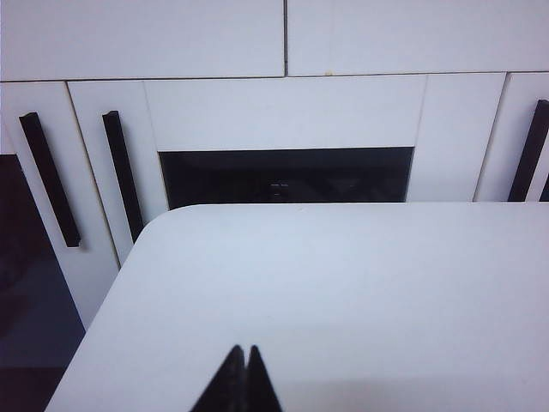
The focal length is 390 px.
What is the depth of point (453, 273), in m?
0.28
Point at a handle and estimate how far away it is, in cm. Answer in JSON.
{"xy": [31, 124], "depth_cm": 35.9}
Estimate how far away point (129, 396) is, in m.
0.20
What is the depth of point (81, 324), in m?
0.52
